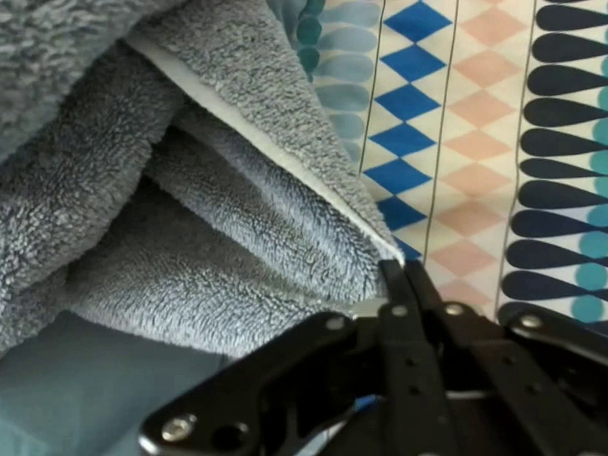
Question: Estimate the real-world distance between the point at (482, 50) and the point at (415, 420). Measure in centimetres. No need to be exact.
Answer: 27 cm

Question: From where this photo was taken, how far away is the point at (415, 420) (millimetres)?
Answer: 78 mm from the camera.

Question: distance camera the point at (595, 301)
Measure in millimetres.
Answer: The point at (595, 301) sits about 261 mm away.

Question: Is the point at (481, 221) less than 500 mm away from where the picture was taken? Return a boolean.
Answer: True

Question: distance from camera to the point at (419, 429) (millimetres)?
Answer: I'd estimate 75 mm.

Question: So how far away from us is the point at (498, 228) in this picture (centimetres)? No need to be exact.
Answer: Depth: 27 cm.

